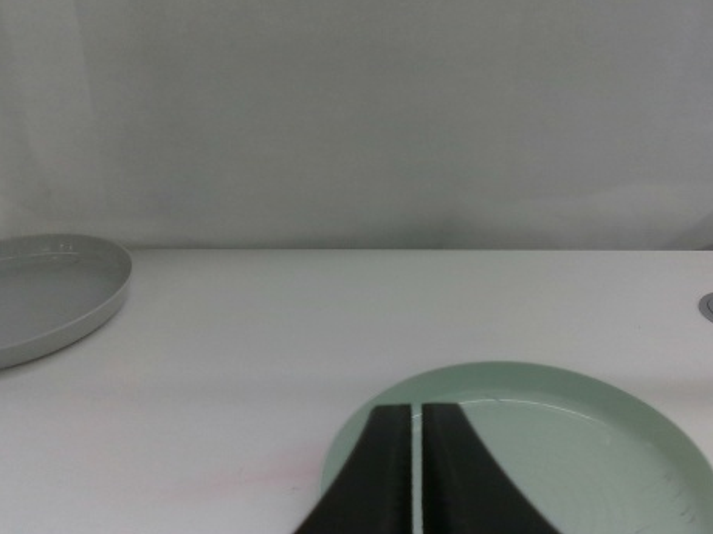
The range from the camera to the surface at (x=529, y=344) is 46.5 centimeters.
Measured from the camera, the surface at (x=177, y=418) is 41.0 centimeters away.
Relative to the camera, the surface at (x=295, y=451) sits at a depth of 37.9 centimeters.
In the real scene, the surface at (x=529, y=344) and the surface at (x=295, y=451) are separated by 17.8 centimeters, point to point.
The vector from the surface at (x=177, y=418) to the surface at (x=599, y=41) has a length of 42.1 centimeters.
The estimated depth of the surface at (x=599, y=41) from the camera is 54.8 centimeters.
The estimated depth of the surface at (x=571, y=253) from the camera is 60.1 centimeters.
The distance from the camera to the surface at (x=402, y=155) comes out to 59.4 centimeters.
